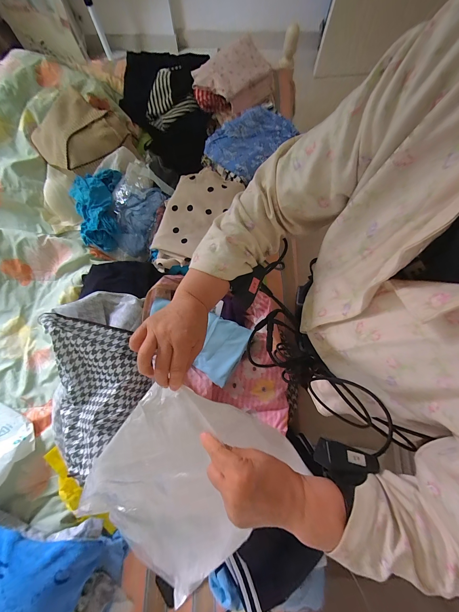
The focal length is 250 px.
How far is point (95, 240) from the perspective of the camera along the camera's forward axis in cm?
75.8

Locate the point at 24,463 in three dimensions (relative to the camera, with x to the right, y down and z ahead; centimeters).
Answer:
(-53.9, 41.4, 65.7)

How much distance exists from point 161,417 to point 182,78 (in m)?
1.124

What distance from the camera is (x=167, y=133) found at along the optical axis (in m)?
0.960

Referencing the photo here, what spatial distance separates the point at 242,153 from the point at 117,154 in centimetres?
39.8

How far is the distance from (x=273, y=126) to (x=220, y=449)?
838 millimetres

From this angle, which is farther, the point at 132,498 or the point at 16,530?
the point at 16,530

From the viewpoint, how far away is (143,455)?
35.8 centimetres

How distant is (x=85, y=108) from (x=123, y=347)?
0.783m

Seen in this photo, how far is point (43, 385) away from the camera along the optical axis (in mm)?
727

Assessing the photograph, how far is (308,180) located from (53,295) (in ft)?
2.687

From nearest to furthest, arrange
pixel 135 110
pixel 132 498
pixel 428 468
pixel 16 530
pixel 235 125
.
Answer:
pixel 428 468
pixel 132 498
pixel 16 530
pixel 235 125
pixel 135 110

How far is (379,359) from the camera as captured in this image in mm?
269

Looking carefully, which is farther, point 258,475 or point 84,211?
point 84,211

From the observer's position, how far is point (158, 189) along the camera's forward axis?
0.820m

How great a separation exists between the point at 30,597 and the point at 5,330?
0.636 metres

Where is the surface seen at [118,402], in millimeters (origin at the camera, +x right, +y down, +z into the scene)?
(-249, 217, 563)

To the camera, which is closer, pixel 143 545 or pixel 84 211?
pixel 143 545

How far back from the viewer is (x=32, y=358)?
75.1 centimetres

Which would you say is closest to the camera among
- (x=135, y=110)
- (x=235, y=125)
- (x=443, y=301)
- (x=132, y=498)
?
(x=443, y=301)

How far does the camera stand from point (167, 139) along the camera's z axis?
3.232 feet

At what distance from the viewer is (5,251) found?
2.550 feet

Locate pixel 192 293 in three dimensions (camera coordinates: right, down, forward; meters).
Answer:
(-0.051, -0.017, 0.343)
